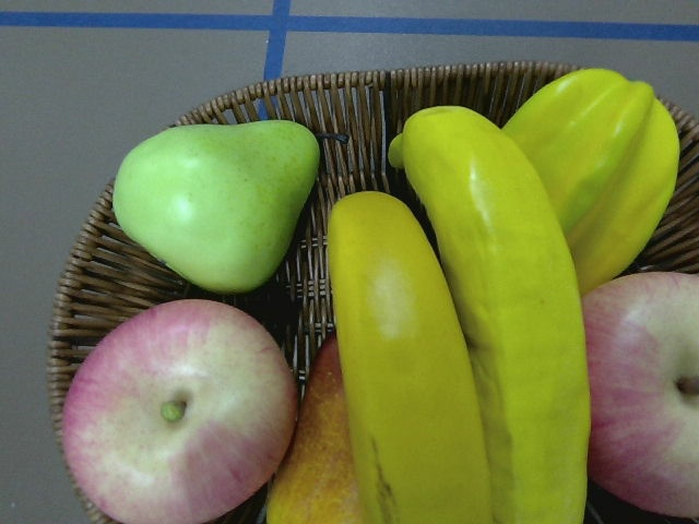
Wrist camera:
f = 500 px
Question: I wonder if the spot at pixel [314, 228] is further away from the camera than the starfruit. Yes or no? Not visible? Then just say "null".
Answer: yes

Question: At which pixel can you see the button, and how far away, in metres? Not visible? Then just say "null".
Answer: null

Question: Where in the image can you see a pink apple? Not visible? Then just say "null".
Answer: [176, 411]

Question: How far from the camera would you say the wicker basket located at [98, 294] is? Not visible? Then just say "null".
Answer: Roughly 0.230 meters from the viewpoint.

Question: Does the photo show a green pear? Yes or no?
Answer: yes

